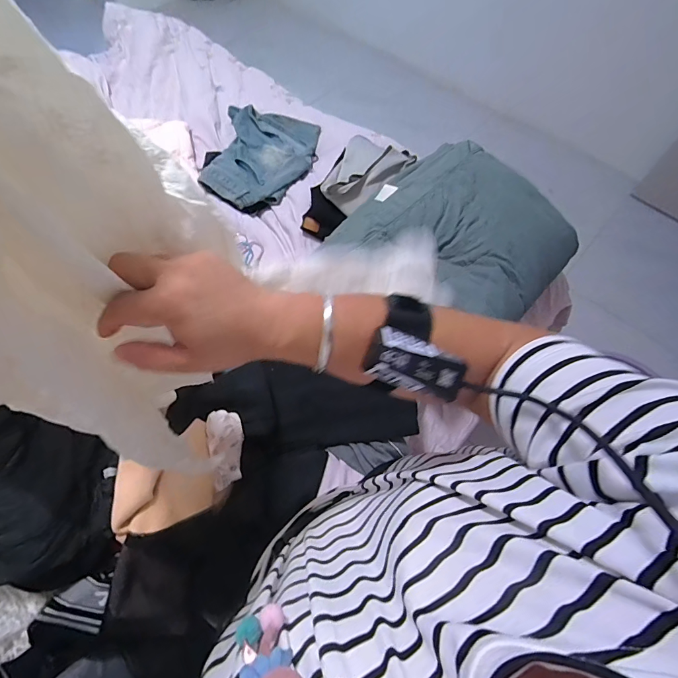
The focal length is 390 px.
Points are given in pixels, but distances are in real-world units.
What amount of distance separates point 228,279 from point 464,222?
69.8 centimetres

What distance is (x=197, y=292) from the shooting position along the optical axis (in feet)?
0.85

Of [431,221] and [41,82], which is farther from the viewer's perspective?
[431,221]

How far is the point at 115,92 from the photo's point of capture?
1179 mm

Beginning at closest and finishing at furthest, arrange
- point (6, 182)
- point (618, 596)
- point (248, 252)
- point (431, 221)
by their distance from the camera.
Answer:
point (618, 596), point (6, 182), point (431, 221), point (248, 252)

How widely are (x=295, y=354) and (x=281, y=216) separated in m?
0.83

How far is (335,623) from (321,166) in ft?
3.63

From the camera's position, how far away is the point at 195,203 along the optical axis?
0.992 feet

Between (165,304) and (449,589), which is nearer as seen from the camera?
(449,589)

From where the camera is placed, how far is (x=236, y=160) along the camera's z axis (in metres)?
1.06

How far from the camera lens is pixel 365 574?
265 mm

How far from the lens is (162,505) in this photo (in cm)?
61.8

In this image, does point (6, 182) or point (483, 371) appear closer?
point (6, 182)

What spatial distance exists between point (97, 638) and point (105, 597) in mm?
57

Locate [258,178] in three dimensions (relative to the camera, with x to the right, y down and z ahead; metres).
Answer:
(-0.217, -0.434, 1.054)

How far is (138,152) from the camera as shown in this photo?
0.26 metres

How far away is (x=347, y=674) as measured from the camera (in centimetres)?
18.6

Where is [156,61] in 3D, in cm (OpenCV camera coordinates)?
(-59.5, -90.9, 127.6)

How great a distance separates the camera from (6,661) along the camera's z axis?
591mm

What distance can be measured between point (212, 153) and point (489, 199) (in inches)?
29.83

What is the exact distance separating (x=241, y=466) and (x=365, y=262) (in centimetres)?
47.2

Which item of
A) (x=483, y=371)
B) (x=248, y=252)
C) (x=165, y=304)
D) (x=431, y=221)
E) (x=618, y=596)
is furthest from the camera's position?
(x=248, y=252)

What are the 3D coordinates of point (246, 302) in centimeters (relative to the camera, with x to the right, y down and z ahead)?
(-6.6, -2.6, 28.1)
